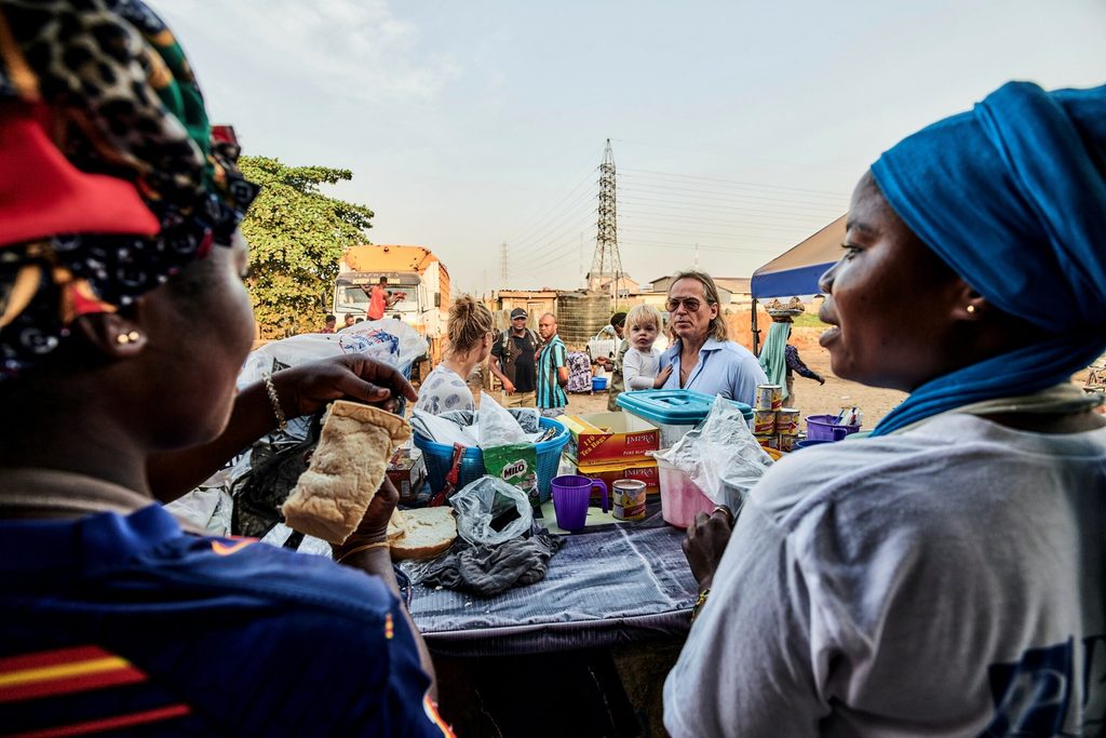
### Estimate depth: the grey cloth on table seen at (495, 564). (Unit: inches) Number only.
51.2

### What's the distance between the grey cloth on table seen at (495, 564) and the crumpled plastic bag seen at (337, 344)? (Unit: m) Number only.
0.634

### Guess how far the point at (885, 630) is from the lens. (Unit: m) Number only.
0.692

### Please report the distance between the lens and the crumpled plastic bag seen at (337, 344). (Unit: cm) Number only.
142.5

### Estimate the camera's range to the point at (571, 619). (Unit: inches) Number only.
46.3

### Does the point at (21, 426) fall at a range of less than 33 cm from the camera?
Nope

